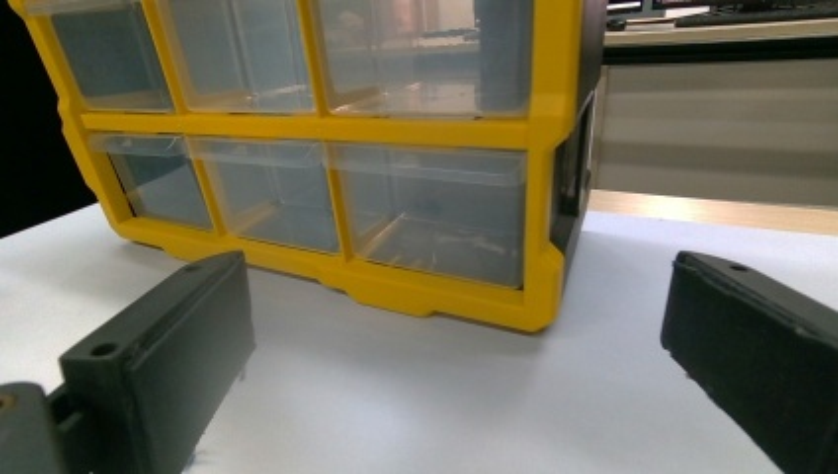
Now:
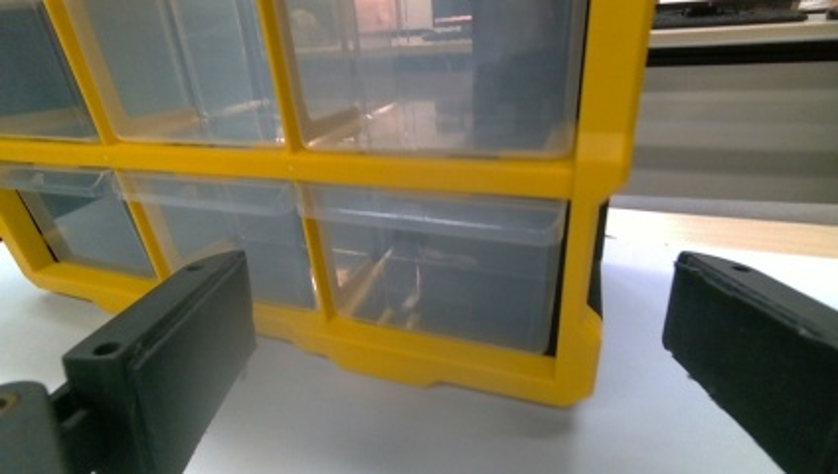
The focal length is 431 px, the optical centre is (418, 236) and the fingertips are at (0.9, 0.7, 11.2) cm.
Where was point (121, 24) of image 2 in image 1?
[195, 21]
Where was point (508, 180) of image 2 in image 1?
[482, 135]
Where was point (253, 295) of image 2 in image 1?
[289, 242]
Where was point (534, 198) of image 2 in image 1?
[503, 149]
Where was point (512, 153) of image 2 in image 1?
[487, 114]
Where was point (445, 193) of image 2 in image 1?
[438, 148]
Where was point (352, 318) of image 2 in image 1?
[367, 260]
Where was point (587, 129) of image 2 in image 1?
[538, 91]
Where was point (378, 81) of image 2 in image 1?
[399, 69]
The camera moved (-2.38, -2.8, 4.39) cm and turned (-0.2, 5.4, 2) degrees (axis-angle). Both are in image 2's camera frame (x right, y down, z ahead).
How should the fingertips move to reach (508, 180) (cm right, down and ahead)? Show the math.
In image 1: (482, 135)
Lens distortion: small
Without the rotation = (482, 135) rotated by (0.2, -5.4, -2) degrees = (437, 133)
Parallax in x = 437 − 508 = -71 px
Pixels from centre = 437 − 418 = 19 px
Depth = (focal length × move right − pixels from centre × move ahead) / parallax = (431 × (-2.38) − 19 × 4.39) / (-71) = (-1025.78 − 83.41) / (-71) = -1109.19 / (-71) = 15.6 cm
Right of the camera = (x − centre x) × depth / focal length = (508 − 418) × 15.6 / 431 = 3.3 cm
Down from the camera = (y − centre y) × depth / focal length = (180 − 236) × 15.6 / 431 = -2.0 cm
Offset = (right, down, depth) − fingertips = (3.3, -2.0, 15.6) − (0.9, 0.7, 11.2) = (2.4, -2.7, 4.4) cm
Between the fingers? no
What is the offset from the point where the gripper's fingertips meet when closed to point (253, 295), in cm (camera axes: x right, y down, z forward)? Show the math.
In image 1: (289, 242)
Lens distortion: small
Without the rotation = (289, 242) rotated by (0.2, -5.4, -2) degrees = (244, 246)
Parallax in y = 246 − 295 = -49 px
Pixels from centre = 246 − 236 = 10 px
Depth = (focal length × move down − pixels from centre × move ahead) / parallax = (431 × (-2.8) − 10 × 4.39) / (-49) = (-1206.8 − 43.9) / (-49) = -1250.7 / (-49) = 25.5 cm
Right of the camera = (x − centre x) × depth / focal length = (253 − 418) × 25.5 / 431 = -9.8 cm
Down from the camera = (y − centre y) × depth / focal length = (295 − 236) × 25.5 / 431 = 3.5 cm
Offset = (right, down, depth) − fingertips = (-9.8, 3.5, 25.5) − (0.9, 0.7, 11.2) = (-10.7, 2.8, 14.3) cm
Between the fingers? no
